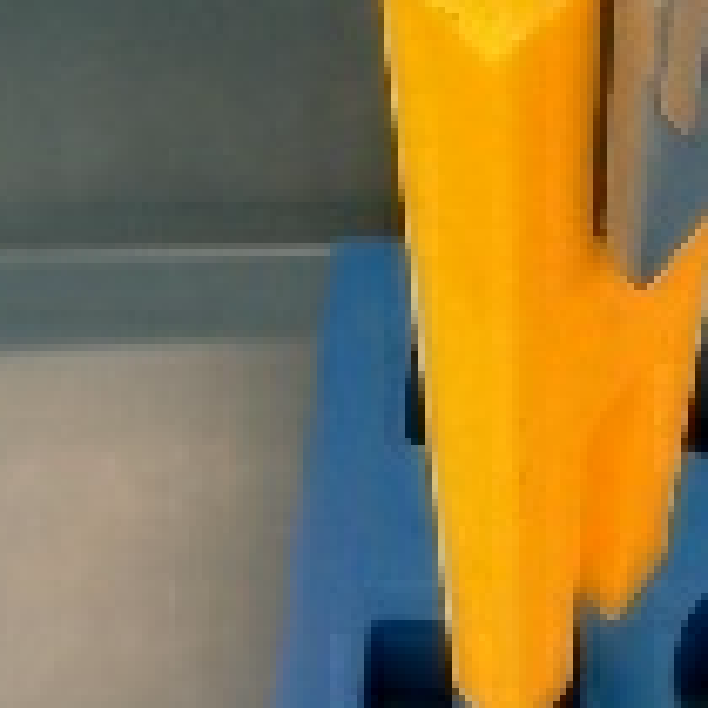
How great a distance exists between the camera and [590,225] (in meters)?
0.139

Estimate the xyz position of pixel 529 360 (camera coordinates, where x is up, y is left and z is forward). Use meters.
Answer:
(-0.001, -0.025, 0.147)

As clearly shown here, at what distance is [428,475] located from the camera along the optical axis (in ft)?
0.961

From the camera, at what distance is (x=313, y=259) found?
0.402m

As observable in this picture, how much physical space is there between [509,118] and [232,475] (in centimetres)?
25.6

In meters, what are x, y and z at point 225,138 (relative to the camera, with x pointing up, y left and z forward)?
(0.058, 0.044, 0.388)

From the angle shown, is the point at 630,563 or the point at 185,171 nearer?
the point at 630,563

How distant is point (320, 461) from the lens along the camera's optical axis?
0.299 metres

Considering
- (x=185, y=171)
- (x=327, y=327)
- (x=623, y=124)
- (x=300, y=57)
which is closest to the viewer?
(x=623, y=124)

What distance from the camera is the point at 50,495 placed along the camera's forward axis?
0.366 meters

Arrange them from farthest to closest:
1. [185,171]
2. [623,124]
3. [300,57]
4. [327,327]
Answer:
[185,171]
[300,57]
[327,327]
[623,124]

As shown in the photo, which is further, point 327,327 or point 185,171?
point 185,171

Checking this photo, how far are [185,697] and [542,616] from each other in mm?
160

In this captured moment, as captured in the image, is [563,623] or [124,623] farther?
[124,623]

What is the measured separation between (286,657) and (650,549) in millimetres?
100

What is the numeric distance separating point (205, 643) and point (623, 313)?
207mm

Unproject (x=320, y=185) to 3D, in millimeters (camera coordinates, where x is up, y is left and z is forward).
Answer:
(46, 11, 393)

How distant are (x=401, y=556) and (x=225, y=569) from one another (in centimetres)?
8.2

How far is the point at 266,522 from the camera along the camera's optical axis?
13.81 inches

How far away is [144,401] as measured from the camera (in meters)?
0.380

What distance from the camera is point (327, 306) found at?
325 millimetres

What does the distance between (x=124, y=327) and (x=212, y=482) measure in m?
0.064

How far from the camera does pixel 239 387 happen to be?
37.8 centimetres
